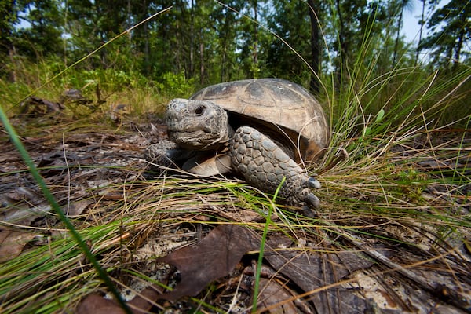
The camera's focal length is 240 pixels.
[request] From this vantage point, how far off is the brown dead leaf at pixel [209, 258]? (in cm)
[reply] 20.3
